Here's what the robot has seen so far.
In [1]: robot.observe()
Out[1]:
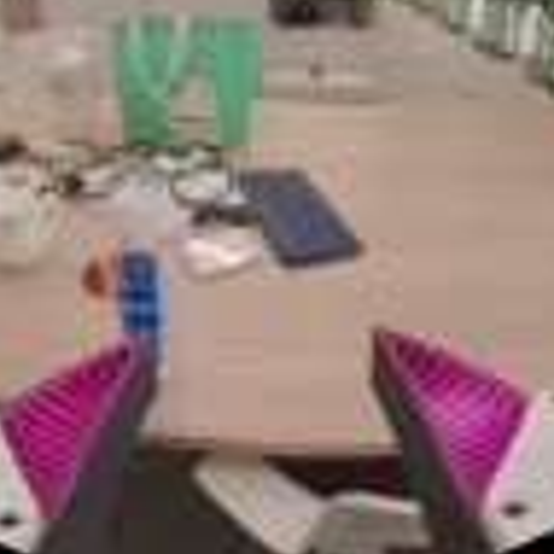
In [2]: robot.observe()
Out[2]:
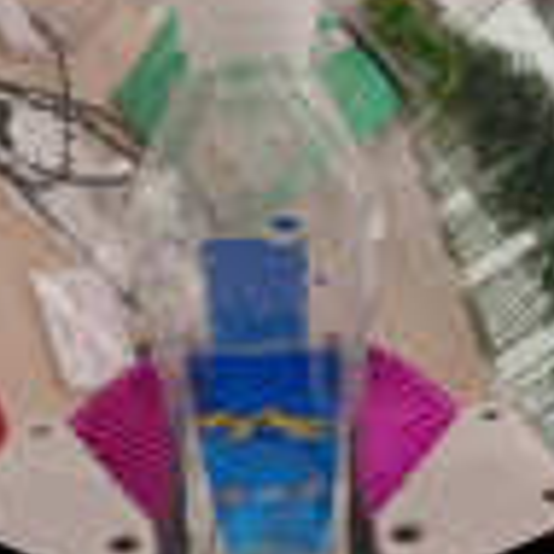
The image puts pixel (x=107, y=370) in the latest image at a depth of 357 millimeters.
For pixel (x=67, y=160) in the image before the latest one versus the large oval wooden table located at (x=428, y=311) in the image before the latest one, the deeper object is pixel (x=67, y=160) in the image before the latest one.
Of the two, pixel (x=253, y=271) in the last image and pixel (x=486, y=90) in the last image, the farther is pixel (x=486, y=90) in the last image.
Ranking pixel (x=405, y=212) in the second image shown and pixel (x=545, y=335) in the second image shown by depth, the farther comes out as pixel (x=405, y=212) in the second image shown.
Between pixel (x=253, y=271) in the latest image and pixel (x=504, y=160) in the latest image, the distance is 4071 millimeters.
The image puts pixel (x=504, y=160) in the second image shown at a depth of 3649 millimeters.
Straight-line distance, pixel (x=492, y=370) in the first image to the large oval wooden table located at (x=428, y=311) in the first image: 121 millimeters.
